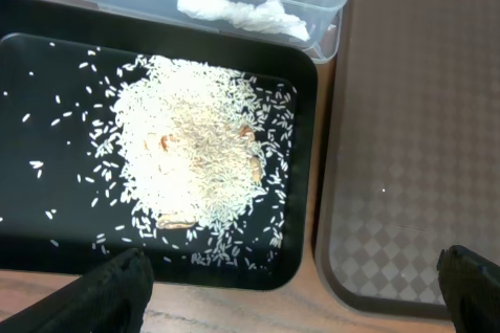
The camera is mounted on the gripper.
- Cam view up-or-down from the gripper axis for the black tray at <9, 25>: up
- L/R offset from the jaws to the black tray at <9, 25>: 228 mm to the left
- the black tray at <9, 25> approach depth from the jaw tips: 214 mm
